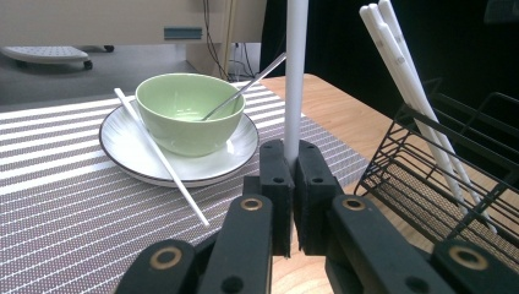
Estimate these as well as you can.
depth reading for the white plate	30 cm
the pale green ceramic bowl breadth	10 cm
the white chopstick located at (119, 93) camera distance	34 cm
